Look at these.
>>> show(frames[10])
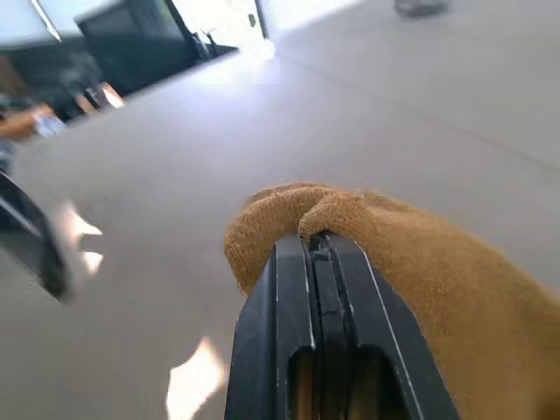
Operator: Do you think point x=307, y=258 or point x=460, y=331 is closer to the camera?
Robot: point x=307, y=258
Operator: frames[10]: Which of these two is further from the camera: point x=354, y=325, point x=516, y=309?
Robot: point x=516, y=309
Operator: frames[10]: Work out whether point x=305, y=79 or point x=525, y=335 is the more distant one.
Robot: point x=305, y=79
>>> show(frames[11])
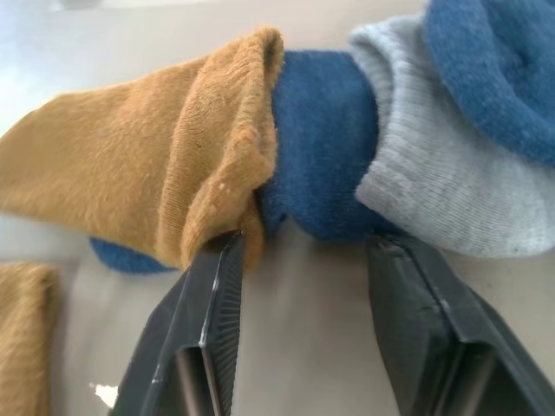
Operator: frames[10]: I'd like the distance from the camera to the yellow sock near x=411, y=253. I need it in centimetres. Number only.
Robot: 10.5
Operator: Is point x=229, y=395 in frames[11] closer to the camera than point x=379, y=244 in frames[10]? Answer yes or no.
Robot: yes
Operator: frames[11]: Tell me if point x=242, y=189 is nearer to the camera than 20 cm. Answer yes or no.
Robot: yes
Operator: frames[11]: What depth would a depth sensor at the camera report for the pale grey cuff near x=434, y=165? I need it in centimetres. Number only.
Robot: 8.0
